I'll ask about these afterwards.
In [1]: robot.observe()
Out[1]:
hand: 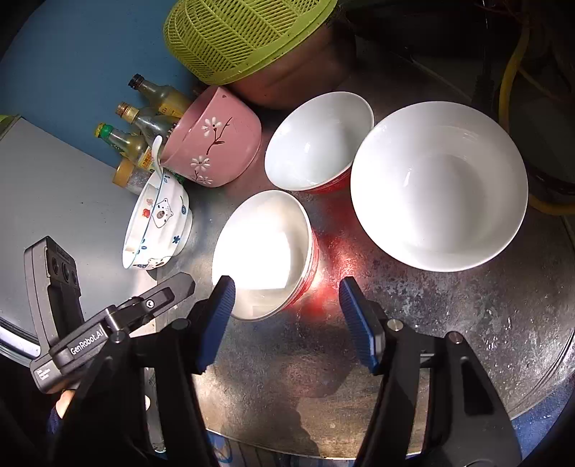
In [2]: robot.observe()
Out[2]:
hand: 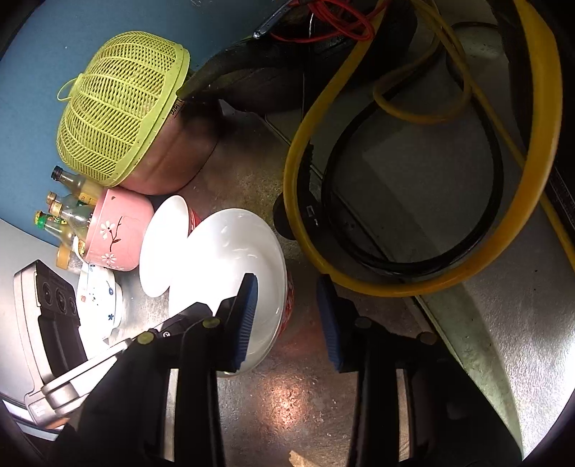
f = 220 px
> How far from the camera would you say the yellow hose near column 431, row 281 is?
About 3.7 inches
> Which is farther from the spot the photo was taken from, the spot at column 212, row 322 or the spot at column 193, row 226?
The spot at column 193, row 226
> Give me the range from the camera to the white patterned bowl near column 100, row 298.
About 10.9 inches
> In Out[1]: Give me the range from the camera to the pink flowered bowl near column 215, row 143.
About 10.0 inches
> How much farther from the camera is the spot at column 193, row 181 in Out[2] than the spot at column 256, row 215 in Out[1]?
4.2 inches
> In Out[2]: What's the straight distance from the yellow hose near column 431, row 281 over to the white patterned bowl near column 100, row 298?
About 18.0 inches
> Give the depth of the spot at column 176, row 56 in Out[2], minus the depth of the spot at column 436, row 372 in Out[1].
5.4 inches
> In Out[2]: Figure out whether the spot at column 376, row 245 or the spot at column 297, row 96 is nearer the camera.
The spot at column 376, row 245
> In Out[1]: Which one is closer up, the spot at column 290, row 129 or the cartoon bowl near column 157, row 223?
The spot at column 290, row 129
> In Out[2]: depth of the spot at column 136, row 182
About 10.2 inches
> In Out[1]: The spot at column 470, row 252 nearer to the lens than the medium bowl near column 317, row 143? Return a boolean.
True
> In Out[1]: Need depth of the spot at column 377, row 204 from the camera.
About 5.1 inches
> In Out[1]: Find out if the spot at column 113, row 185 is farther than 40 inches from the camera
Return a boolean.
False
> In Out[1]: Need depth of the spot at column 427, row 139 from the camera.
About 4.7 inches
